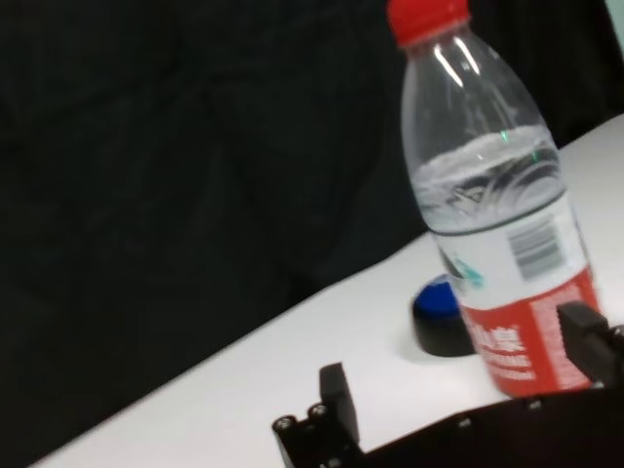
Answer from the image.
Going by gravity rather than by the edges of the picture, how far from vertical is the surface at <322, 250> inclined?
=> 1°
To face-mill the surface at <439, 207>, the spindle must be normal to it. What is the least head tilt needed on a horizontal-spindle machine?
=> 1°
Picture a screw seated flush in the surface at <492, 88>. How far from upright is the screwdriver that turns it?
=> 72°
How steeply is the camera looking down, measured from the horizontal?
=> 13°
